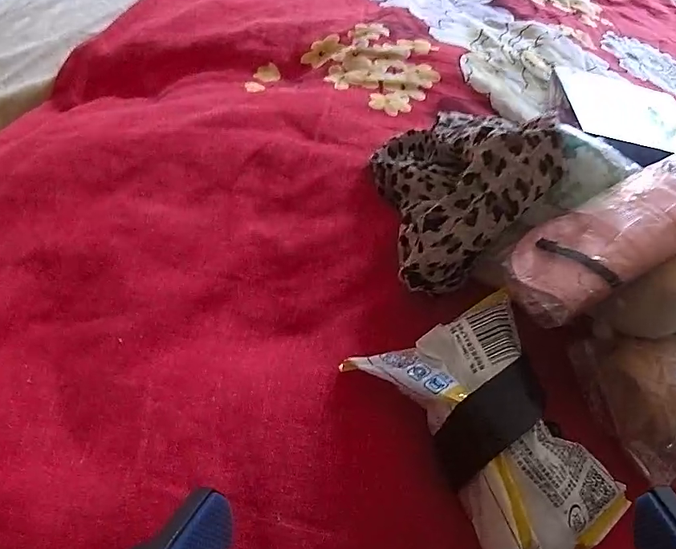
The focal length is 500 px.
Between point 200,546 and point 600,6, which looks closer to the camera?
point 200,546

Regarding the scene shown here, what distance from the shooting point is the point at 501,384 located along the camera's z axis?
137mm

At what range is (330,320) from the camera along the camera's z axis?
7.66 inches

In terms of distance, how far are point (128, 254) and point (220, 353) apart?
2.48 inches

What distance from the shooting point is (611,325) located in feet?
0.518

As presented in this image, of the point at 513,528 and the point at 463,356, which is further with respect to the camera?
the point at 463,356

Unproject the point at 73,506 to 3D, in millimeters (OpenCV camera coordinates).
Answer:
(-96, 74, 140)

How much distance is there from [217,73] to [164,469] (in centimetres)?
24.1

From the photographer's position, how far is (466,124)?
0.214 metres

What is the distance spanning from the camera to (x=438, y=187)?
0.681 ft

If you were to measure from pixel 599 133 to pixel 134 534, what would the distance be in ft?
0.759

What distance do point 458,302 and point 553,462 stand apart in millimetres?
81

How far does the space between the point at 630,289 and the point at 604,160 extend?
0.175 feet

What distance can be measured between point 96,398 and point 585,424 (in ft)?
0.615

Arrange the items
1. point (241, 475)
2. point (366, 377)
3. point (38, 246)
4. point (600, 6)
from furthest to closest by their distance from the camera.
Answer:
point (600, 6) → point (38, 246) → point (366, 377) → point (241, 475)

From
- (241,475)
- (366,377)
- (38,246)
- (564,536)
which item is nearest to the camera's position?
(564,536)

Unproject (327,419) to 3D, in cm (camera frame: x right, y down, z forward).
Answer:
(-0.5, 5.0, 16.5)

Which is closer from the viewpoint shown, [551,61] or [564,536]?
[564,536]

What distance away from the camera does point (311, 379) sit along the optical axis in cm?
17.6

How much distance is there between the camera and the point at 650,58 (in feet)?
1.211

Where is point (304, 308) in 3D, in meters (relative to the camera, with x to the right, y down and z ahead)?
(-0.013, 0.013, 0.198)

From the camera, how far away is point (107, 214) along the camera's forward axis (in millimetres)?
209

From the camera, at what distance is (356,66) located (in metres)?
0.298
